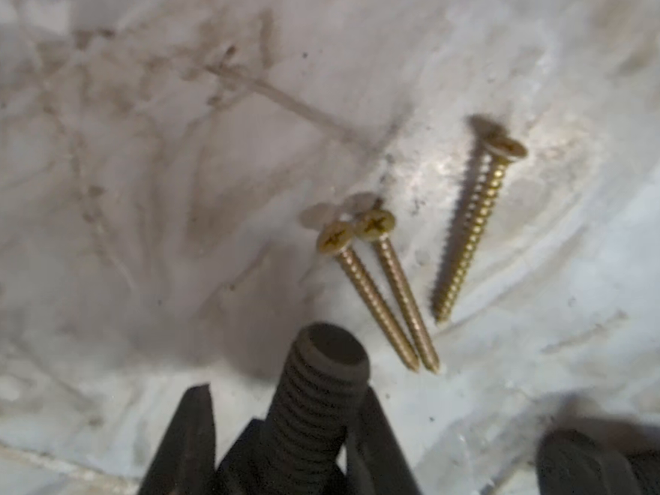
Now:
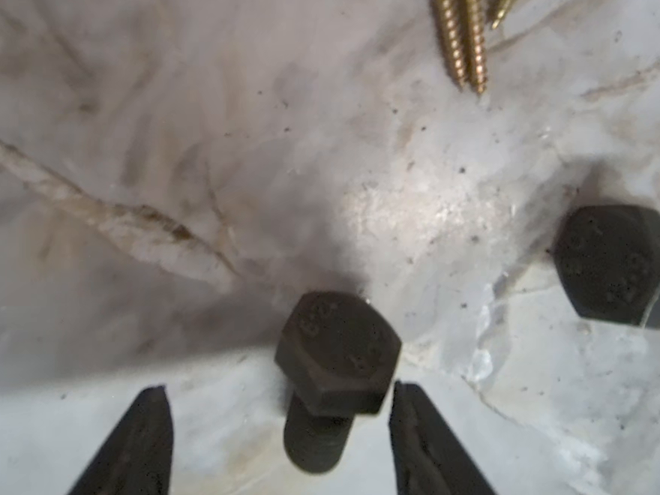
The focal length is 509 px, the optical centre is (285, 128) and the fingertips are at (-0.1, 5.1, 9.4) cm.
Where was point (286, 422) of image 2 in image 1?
out of view
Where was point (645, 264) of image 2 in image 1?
out of view
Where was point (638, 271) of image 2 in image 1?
out of view
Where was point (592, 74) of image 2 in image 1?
[550, 334]
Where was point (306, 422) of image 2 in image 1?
out of view
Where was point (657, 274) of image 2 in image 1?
out of view
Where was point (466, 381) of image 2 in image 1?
out of view
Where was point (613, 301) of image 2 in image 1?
out of view
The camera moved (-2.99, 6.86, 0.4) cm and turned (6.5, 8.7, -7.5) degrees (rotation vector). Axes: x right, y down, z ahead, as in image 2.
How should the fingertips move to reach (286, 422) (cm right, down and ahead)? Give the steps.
In image 1: out of view, so can't triangulate
Depth ~ 11.0 cm
Right of the camera ~ 0.0 cm
Down from the camera ~ 5.9 cm
Offset = (right, down, depth) - fingertips = (0.0, 5.9, 11.0) - (-0.1, 5.1, 9.4) = (0.1, 0.8, 1.6) cm
If I closed now, would that point be between the fingertips? maybe
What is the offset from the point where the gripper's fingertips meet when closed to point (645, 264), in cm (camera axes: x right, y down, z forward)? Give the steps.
In image 1: out of view, so can't triangulate
Depth ~ 9.5 cm
Right of the camera ~ 6.8 cm
Down from the camera ~ 2.4 cm
Offset = (right, down, depth) - fingertips = (6.8, 2.4, 9.5) - (-0.1, 5.1, 9.4) = (6.9, -2.7, 0.1) cm
If I closed now, would that point be between the fingertips? no
